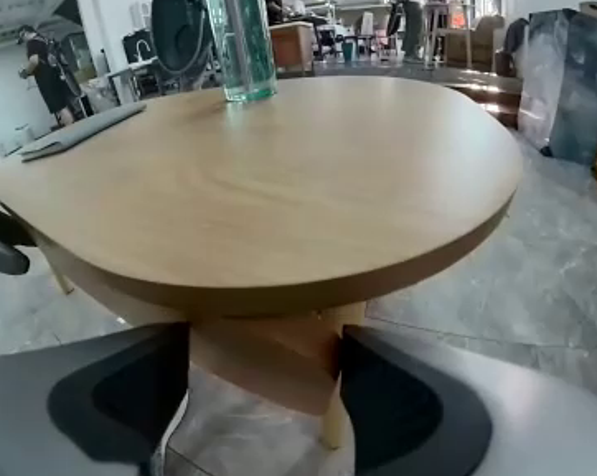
Q1. How far does the camera sit from pixel (149, 206)?
A1. 10.4 cm

Q2. Which one is farther, camera-wise: pixel (86, 266) or pixel (467, 305)?
A2. Pixel (467, 305)

Q3. What's the distance from my viewpoint to pixel (472, 37)?
A3. 207.8 cm

Q4. If I drew a straight line from pixel (467, 305) to pixel (200, 142), how long would it be?
A4. 63.0 cm

Q5. Distance of pixel (444, 22) from the lens?
A5. 245.3 cm

Q6. what depth is pixel (266, 104) at
A6. 25.6 cm

